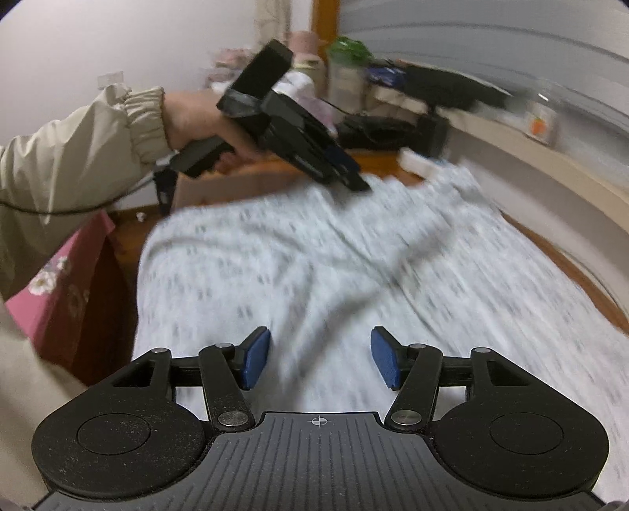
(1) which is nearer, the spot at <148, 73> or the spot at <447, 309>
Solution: the spot at <447, 309>
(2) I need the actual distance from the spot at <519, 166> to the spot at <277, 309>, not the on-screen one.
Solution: approximately 14.1 in
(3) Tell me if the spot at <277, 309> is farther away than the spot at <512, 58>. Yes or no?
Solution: no
